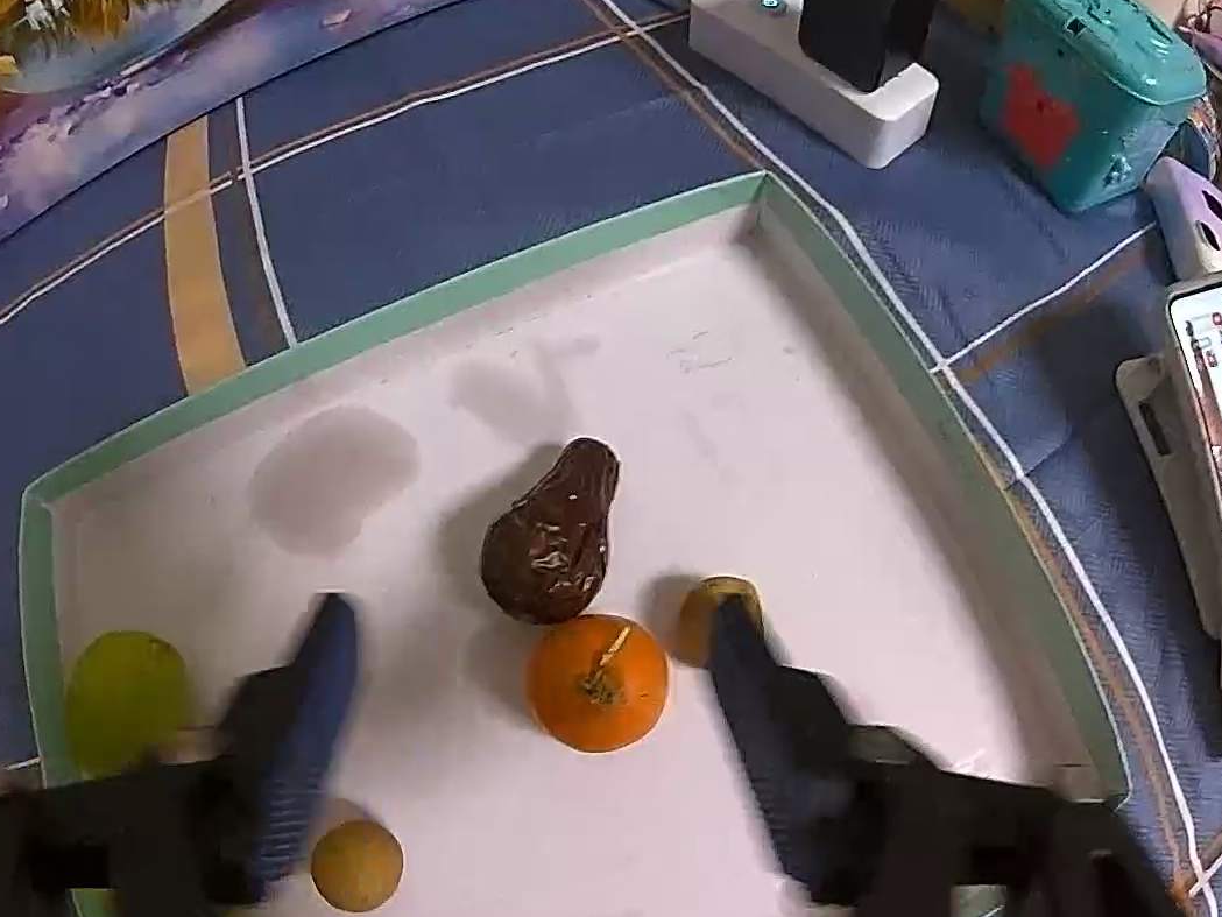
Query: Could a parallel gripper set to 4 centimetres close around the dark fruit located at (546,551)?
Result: yes
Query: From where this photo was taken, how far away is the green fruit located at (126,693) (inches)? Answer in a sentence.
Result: The range from the camera to the green fruit located at (126,693) is 6.7 inches.
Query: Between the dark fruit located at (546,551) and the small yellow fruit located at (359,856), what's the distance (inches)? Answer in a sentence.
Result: The segment joining the dark fruit located at (546,551) and the small yellow fruit located at (359,856) has a length of 3.7 inches.
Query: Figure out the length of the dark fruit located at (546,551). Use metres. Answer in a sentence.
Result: Along its longest axis, the dark fruit located at (546,551) measures 0.046 metres.
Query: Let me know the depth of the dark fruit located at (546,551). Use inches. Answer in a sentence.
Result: The dark fruit located at (546,551) lies at roughly 6.9 inches from the camera.
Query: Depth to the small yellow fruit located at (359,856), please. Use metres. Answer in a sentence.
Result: Along the camera's viewing axis, the small yellow fruit located at (359,856) is 0.156 metres out.
